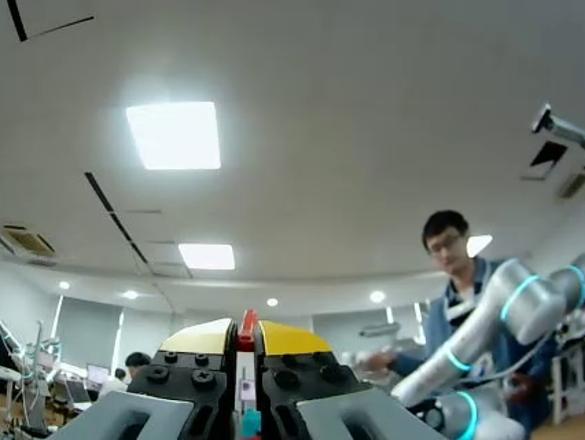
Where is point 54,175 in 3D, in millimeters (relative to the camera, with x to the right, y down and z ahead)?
(-2077, -360, 1907)

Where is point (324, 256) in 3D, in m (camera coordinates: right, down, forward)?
(0.395, 0.441, 3.499)

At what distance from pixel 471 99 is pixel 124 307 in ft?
19.733

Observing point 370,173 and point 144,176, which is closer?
point 144,176

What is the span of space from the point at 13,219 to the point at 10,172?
1.051 metres

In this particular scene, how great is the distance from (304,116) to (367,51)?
59.0cm

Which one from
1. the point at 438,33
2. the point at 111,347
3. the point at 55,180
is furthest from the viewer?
the point at 111,347

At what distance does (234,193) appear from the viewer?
2370 mm

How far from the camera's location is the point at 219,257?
3.265 m

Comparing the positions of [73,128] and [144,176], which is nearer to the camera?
[73,128]

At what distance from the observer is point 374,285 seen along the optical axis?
4259mm

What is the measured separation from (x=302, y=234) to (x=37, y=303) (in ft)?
17.642

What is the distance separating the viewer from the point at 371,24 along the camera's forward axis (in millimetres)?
1256

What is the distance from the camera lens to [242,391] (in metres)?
3.963

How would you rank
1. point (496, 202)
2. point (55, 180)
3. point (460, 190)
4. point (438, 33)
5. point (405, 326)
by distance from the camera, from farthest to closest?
point (405, 326) → point (496, 202) → point (460, 190) → point (55, 180) → point (438, 33)

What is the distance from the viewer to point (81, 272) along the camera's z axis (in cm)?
343.9

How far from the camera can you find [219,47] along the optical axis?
4.313 feet

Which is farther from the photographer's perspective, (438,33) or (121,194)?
(121,194)

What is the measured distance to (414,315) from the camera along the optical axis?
5248mm

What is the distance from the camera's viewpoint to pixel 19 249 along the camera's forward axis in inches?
114.92

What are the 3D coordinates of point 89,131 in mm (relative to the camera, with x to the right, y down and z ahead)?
(-1419, -616, 1624)

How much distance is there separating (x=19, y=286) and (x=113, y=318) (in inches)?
78.59

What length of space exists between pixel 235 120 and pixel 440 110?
143.9 cm
